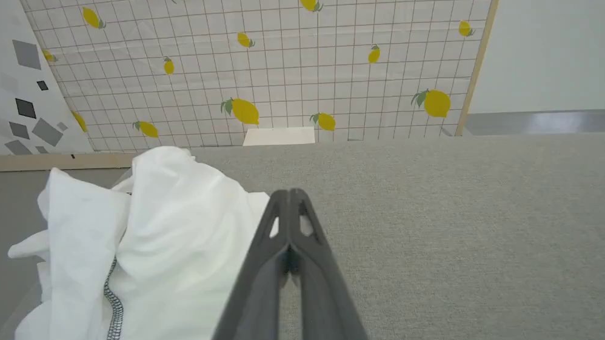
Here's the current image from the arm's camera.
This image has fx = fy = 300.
At which pixel can you see the garment, and how far away, in cm? Return JSON.
Answer: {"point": [158, 242], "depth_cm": 20.2}
distance camera the spot at pixel (254,46)
(in cm) Return JSON.
Answer: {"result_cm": 83.2}
